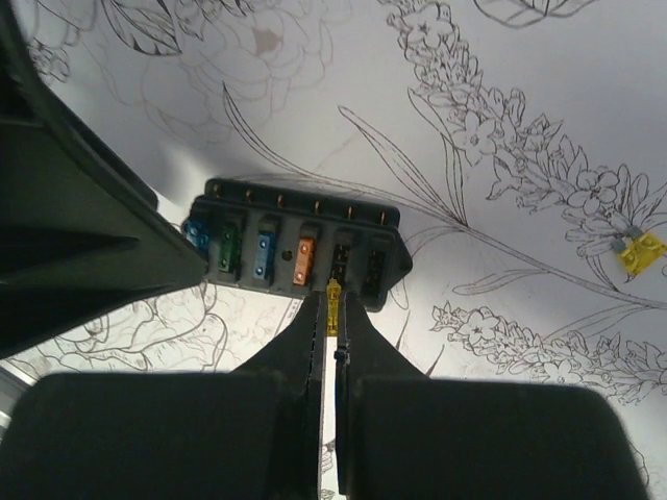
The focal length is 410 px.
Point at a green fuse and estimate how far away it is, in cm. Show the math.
Pixel: (230, 245)
Endpoints: (228, 272), (232, 224)
Size in pixels = √((232 - 228)² + (272 - 224)²) = 48 px
Physical size ≈ 2.0 cm
Depth = focal length · physical size / size in pixels = 410 · 2.0 / 48 = 17.1 cm
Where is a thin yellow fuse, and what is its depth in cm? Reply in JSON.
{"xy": [647, 249], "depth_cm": 19.2}
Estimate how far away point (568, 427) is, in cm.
3.2
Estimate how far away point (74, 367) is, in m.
0.231
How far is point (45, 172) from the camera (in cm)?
10.3
